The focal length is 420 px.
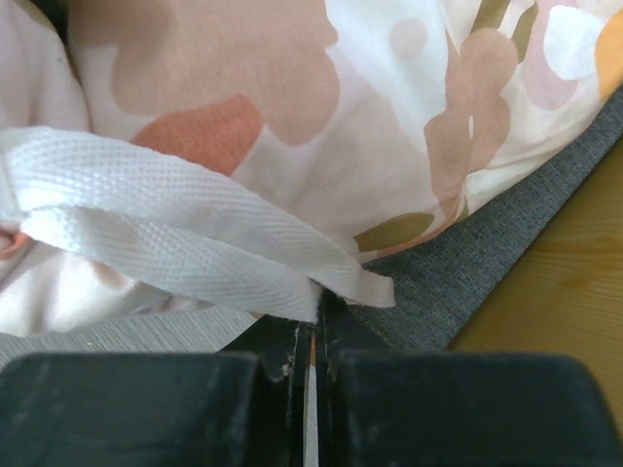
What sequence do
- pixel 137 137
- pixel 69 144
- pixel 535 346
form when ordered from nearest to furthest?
pixel 69 144, pixel 137 137, pixel 535 346

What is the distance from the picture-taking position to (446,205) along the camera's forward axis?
140 mm

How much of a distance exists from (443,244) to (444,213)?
2.47 inches

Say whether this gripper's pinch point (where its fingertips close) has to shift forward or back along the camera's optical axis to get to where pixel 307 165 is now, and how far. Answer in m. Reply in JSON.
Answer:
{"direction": "back", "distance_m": 0.044}

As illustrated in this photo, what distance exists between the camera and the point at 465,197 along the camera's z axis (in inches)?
6.00

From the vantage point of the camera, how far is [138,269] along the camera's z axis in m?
0.068

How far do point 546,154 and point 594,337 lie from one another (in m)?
0.068

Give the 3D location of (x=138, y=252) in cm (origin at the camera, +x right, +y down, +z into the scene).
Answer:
(-2.8, 0.3, 6.8)

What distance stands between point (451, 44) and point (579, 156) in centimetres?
11.9

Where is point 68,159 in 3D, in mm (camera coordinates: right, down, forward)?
(-36, -11, 62)

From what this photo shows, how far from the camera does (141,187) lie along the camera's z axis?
2.61 inches

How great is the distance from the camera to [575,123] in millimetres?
151

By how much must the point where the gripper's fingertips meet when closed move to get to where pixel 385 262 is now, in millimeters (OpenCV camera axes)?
(36, -3, 56)

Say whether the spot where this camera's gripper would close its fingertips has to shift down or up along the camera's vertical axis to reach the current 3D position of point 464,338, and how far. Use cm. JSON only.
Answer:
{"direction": "down", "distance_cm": 3.2}

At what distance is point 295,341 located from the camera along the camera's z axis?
0.085 metres

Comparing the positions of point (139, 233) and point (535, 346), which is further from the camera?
point (535, 346)

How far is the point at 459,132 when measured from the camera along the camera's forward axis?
13.0 centimetres

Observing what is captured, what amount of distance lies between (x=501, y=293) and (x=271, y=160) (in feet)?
0.507

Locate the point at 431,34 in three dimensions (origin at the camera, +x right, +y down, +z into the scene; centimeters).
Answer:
(3.4, -5.5, 11.6)

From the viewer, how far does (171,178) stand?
0.069 metres

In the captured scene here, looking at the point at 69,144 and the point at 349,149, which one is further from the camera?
the point at 349,149

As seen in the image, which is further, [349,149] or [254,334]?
[349,149]

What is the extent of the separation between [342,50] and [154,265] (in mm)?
71

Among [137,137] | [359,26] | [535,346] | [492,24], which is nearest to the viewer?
[137,137]

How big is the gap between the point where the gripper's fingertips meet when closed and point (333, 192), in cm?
4.7

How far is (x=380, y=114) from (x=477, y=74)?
1.71 inches

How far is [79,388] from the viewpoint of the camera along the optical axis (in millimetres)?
33
